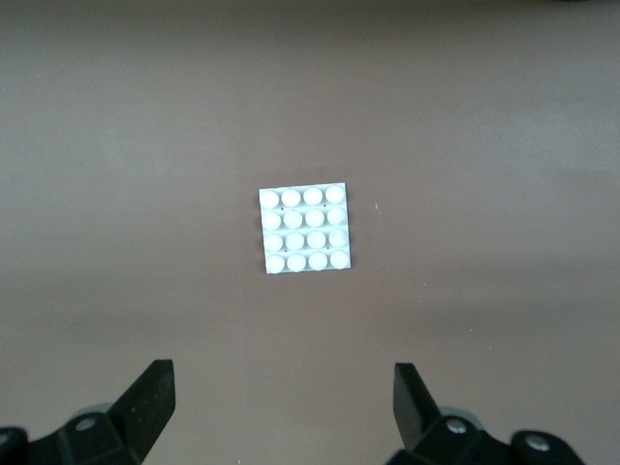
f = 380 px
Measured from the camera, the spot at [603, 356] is five hundred sixty-eight millimetres away.
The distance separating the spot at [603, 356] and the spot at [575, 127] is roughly three hundred forty-eight millimetres.
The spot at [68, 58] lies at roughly five hundred forty-six millimetres from the camera.
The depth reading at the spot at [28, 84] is five hundred fifty-three millimetres.
